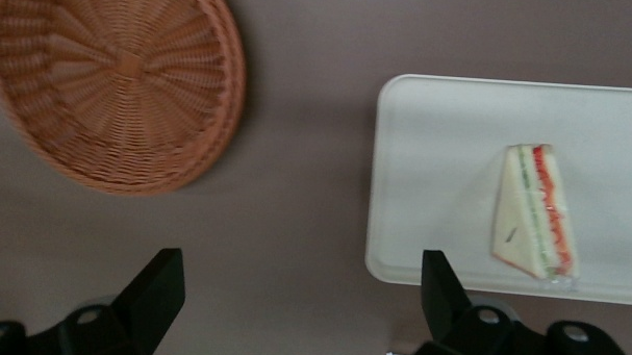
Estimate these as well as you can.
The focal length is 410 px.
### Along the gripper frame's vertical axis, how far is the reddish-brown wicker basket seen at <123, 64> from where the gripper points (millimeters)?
Shift 70 mm up.

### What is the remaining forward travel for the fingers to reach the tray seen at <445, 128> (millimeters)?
Something like 308 mm.

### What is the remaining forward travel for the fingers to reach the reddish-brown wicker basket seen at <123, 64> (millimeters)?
Something like 322 mm.

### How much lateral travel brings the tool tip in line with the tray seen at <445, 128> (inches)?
Just about 5.5 in right.

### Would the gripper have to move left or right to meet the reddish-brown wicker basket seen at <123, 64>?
Pretty sure it's left.

